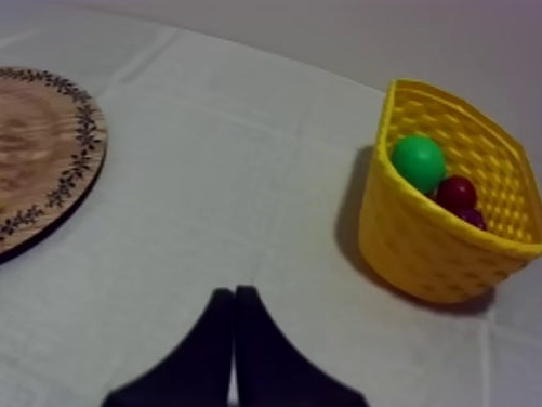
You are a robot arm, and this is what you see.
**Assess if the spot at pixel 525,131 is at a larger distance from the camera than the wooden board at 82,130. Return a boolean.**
True

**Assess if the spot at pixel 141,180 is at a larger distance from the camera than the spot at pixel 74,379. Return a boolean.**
True

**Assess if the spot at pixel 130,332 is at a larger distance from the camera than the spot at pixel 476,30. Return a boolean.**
False

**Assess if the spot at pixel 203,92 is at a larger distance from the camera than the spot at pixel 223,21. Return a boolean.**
False

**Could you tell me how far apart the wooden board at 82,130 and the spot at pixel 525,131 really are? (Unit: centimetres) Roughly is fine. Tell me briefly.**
It's about 65 cm.

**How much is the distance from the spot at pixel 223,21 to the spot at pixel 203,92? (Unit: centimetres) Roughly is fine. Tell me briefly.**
About 18 cm.

